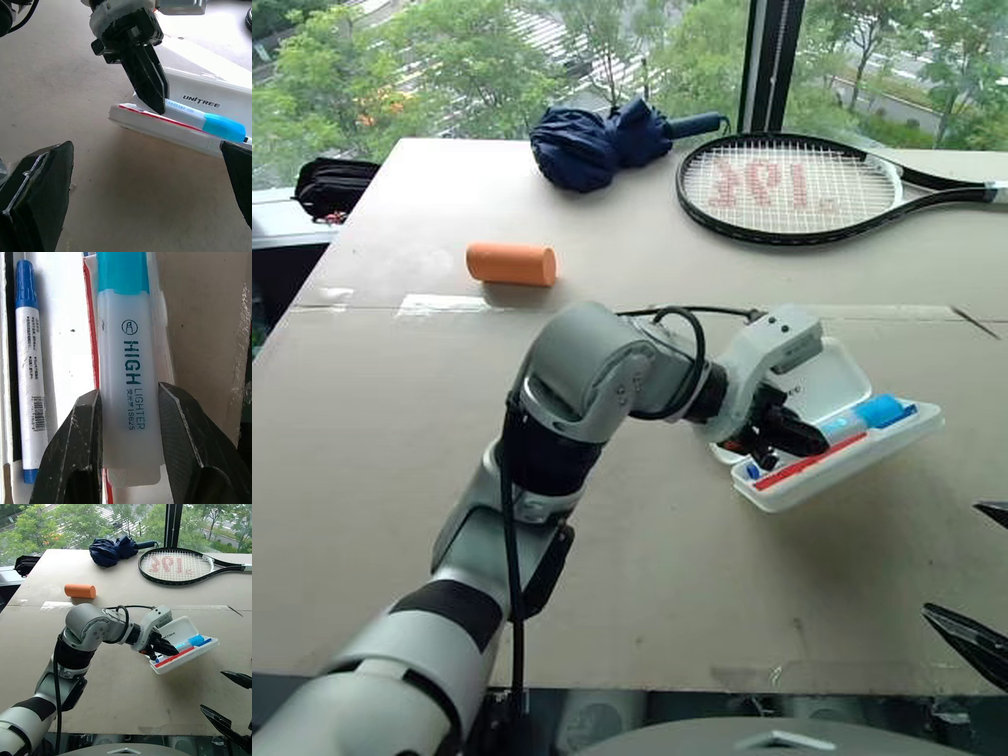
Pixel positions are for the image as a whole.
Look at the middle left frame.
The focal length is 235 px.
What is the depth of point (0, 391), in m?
0.130
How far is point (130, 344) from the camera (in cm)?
10.3
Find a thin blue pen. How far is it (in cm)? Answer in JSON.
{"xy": [29, 377], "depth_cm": 13.7}
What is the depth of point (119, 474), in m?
0.096
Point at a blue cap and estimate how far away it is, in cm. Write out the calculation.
Position in the image: (123, 268)
Endpoints: (98, 269), (146, 266)
Size in pixels = √((146 − 98)² + (269 − 266)²) = 48 px
Actual size ≈ 2.4 cm
Distance = focal length × actual size ÷ size in pixels = 235 × 2.4 ÷ 48 = 11.8 cm
